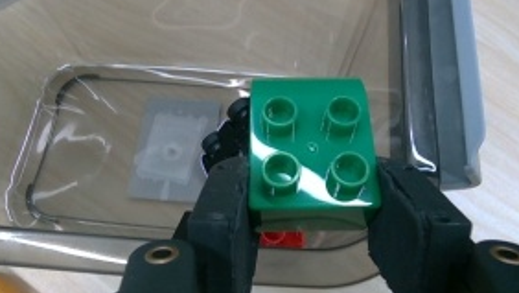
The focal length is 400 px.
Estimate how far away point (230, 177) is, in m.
0.090
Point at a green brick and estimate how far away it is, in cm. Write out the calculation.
Location: (313, 192)
Edge pixels: (251, 154), (374, 154)
Size in the image = 374 - 251 = 123 px
Real size ~ 3.0 cm
Depth = focal length * real size / size in the image = 400 * 3.0 / 123 = 9.8 cm
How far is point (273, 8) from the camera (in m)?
0.301
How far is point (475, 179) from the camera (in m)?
0.126
